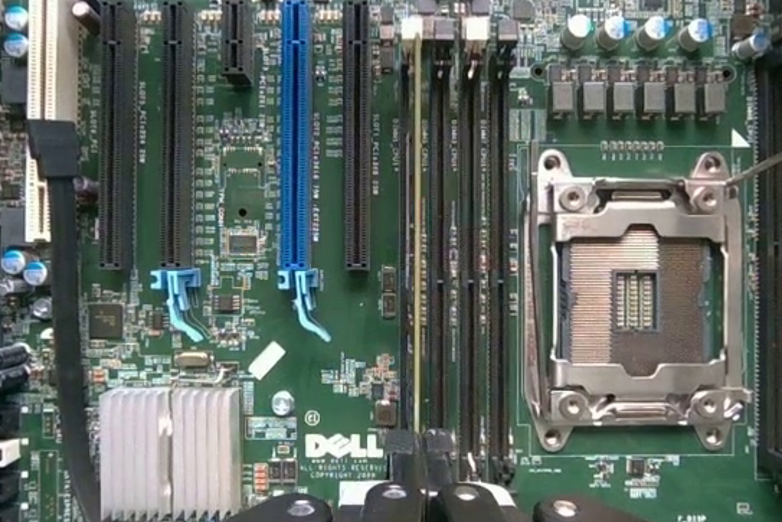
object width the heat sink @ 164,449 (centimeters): 4.5
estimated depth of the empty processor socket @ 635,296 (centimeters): 19.5
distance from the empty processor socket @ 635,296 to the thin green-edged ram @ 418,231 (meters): 0.079
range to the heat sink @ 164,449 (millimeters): 187
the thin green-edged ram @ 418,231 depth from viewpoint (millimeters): 190
